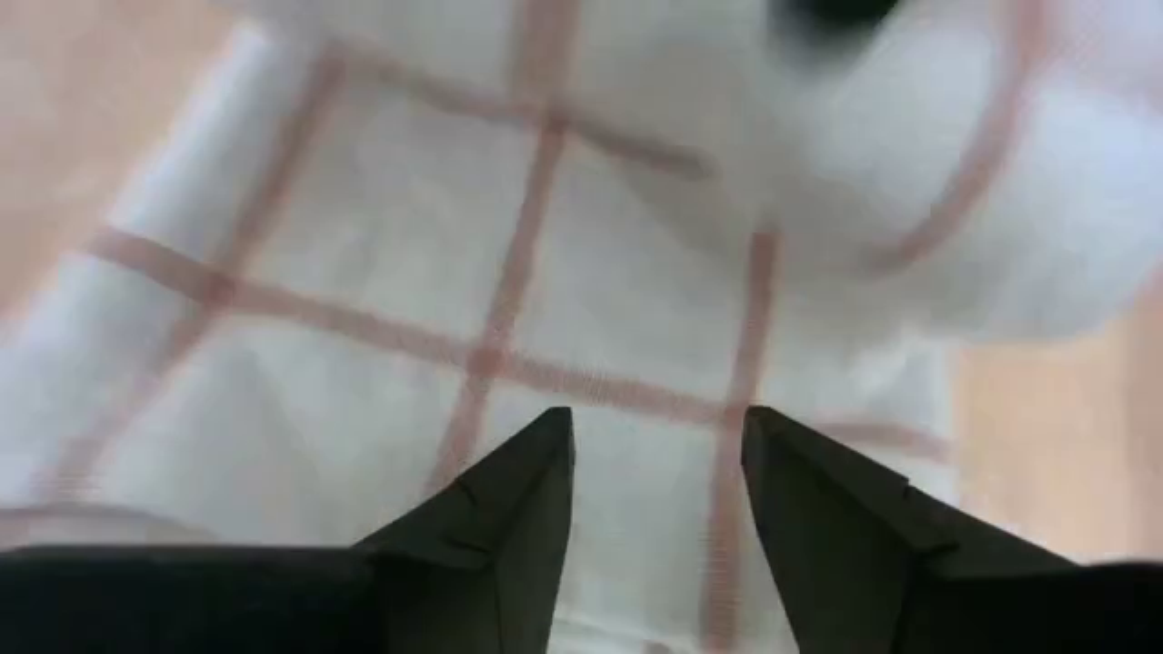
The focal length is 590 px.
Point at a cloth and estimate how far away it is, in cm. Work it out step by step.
Pixel: (413, 255)
Edges: (19, 323), (1078, 328)
Apparent span = √((1078 - 19)² + (328 - 323)²) = 1059 px
Physical span ≈ 26.7 cm
Depth = focal length × physical span / apparent span = 590 × 26.7 / 1059 = 14.9 cm
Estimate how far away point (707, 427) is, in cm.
14.3
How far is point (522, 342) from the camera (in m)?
0.143
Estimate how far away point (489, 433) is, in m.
0.136
